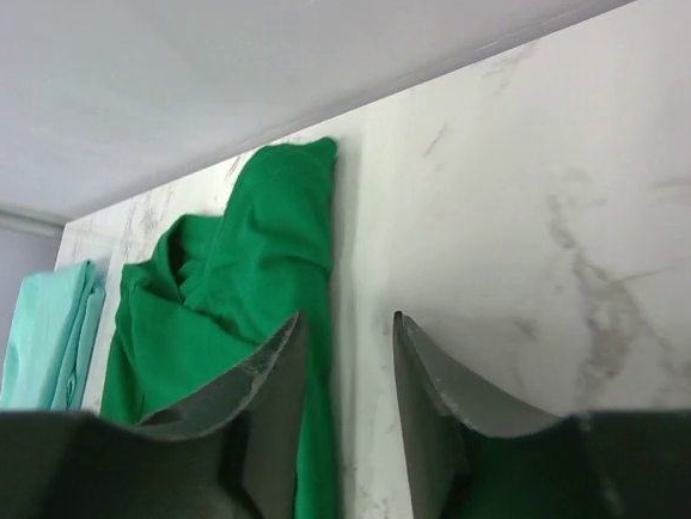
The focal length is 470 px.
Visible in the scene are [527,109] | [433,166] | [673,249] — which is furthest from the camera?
[433,166]

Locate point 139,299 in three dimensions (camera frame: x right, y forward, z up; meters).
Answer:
(-0.122, 0.279, -0.024)

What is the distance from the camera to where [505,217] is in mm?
135

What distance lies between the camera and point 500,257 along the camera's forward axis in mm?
134

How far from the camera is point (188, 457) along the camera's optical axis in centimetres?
4.5

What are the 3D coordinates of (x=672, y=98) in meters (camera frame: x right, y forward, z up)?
(0.078, 0.108, 0.038)

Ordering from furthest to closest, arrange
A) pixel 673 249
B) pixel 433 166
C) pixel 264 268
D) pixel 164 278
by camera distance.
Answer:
pixel 164 278 > pixel 264 268 > pixel 433 166 > pixel 673 249

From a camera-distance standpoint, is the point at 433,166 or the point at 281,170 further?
the point at 281,170

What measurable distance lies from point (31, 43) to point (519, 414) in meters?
0.236

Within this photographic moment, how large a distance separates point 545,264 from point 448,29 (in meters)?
0.083

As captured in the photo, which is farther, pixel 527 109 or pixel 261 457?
pixel 527 109

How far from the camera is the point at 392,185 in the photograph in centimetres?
17.2

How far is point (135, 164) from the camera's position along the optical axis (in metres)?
0.340

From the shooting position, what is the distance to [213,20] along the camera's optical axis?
16.4cm

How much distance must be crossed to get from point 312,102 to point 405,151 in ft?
0.201

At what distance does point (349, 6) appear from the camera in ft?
0.481

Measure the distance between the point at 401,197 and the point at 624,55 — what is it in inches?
3.08

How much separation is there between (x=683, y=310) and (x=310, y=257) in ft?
0.394

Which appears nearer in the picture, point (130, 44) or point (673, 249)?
point (673, 249)

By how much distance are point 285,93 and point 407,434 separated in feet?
0.513

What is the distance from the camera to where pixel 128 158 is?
0.327m

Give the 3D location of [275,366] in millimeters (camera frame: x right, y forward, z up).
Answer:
(-15, 100, -23)

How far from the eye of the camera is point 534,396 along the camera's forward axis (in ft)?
0.386
